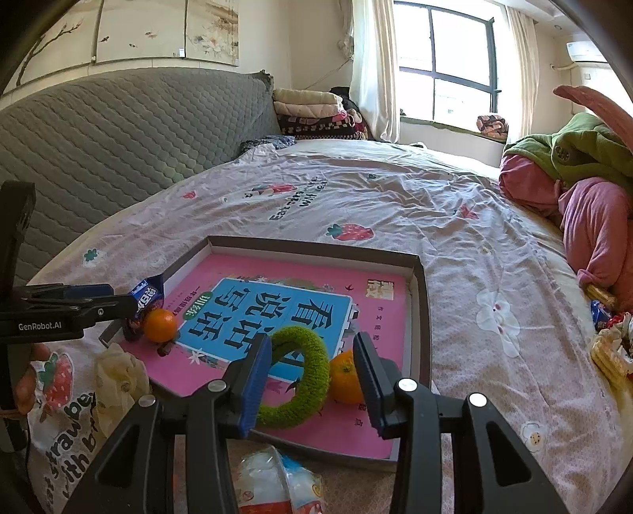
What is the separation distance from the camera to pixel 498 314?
0.736ft

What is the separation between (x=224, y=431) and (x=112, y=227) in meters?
0.67

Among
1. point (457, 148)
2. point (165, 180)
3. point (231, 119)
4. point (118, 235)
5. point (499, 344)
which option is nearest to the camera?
point (499, 344)

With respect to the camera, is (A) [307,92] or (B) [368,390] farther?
(A) [307,92]

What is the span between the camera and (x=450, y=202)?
1.582 feet

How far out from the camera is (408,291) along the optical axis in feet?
0.84

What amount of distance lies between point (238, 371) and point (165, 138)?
1038 mm

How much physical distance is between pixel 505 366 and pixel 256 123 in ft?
5.39

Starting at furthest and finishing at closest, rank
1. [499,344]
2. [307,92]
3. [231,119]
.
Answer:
[307,92] → [231,119] → [499,344]

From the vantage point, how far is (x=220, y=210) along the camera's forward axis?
0.48 m

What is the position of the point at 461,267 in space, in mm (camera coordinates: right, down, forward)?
(207, -12, 297)

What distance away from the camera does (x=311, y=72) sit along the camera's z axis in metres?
1.96

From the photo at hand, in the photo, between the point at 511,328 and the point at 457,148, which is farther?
the point at 457,148

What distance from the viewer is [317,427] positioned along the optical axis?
0.486 feet

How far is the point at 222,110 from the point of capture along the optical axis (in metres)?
1.01

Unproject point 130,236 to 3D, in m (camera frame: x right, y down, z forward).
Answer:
(-0.402, -0.088, 0.416)

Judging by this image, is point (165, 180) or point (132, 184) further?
point (165, 180)

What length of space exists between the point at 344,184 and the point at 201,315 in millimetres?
466

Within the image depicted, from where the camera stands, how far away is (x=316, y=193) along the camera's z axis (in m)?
0.53

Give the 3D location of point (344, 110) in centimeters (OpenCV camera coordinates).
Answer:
(24.2, -131.3, 158.8)

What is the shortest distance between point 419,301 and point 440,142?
274.1cm

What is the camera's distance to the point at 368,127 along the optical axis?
6.771 feet

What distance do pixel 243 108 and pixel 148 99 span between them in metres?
0.69
